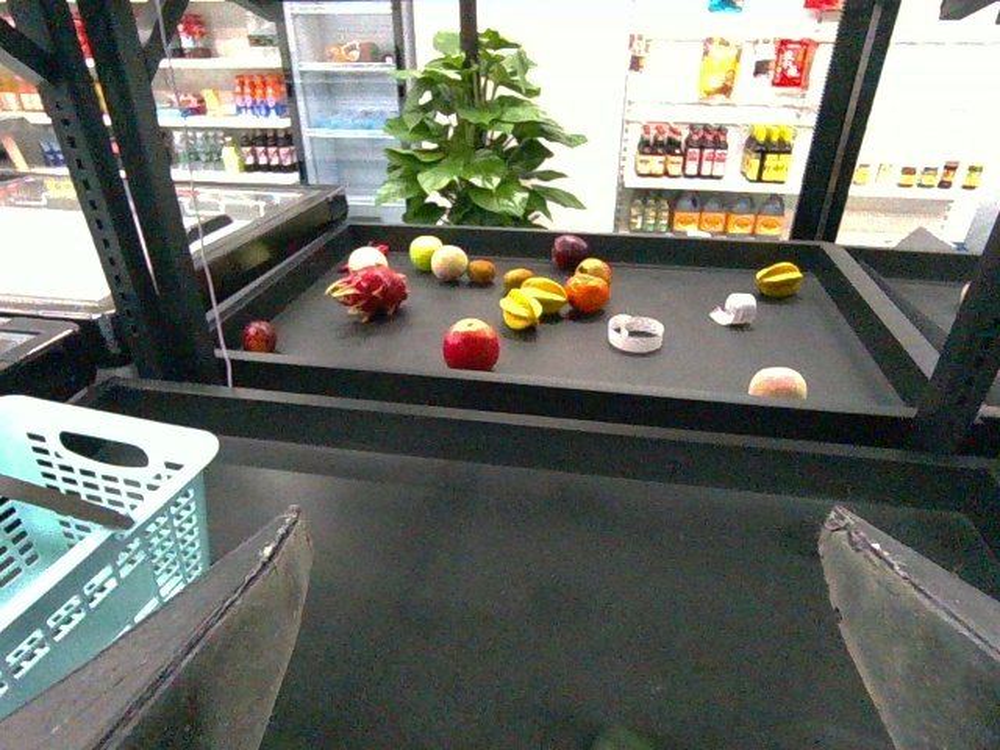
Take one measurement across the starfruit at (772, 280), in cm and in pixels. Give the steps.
Real size ≈ 9.0 cm
Edges: (757, 280), (802, 280)
Apparent size = 802 − 757 = 45 px
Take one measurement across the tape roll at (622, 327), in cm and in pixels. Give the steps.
Real size ≈ 9.8 cm
Edges: (608, 333), (663, 333)
Apparent size = 663 − 608 = 55 px
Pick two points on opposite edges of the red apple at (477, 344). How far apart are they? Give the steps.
Real size ≈ 9.2 cm
Edges: (442, 344), (499, 344)
Apparent size = 499 − 442 = 57 px
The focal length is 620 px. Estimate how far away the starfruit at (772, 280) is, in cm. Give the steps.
Distance from the camera = focal length × real size ÷ apparent size = 620 × 9.0 ÷ 45 = 124.0 cm
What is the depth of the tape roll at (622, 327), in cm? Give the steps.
Distance from the camera = focal length × real size ÷ apparent size = 620 × 9.8 ÷ 55 = 110.5 cm
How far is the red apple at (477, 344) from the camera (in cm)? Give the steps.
Distance from the camera = focal length × real size ÷ apparent size = 620 × 9.2 ÷ 57 = 100.1 cm
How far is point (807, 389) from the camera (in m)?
0.91
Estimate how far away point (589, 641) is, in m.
0.60
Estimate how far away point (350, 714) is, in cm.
53.7
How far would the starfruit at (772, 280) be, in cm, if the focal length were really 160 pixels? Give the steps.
Distance from the camera = focal length × real size ÷ apparent size = 160 × 9.0 ÷ 45 = 32.0 cm
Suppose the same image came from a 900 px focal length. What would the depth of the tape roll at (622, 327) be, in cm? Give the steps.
Distance from the camera = focal length × real size ÷ apparent size = 900 × 9.8 ÷ 55 = 160.4 cm
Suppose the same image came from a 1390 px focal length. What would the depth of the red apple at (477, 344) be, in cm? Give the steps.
Distance from the camera = focal length × real size ÷ apparent size = 1390 × 9.2 ÷ 57 = 224.4 cm
